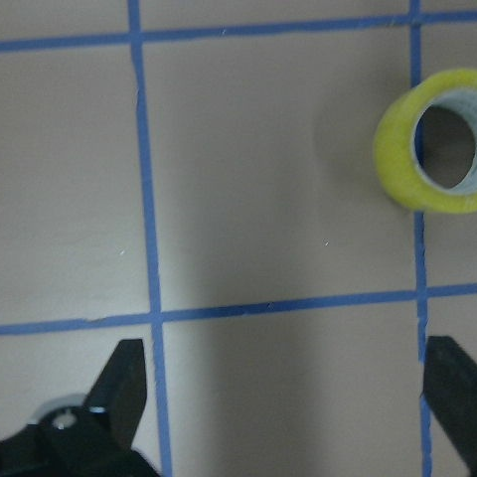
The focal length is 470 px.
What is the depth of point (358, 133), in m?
0.410
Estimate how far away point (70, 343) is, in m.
0.415
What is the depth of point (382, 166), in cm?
38.6
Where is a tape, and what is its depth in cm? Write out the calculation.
Pixel: (475, 94)
Edge pixels: (451, 70), (451, 213)
Size in pixels = 213 - 70 = 143 px
Actual size ≈ 11.2 cm
Depth = focal length * actual size / size in pixels = 470 * 11.2 / 143 = 36.8 cm
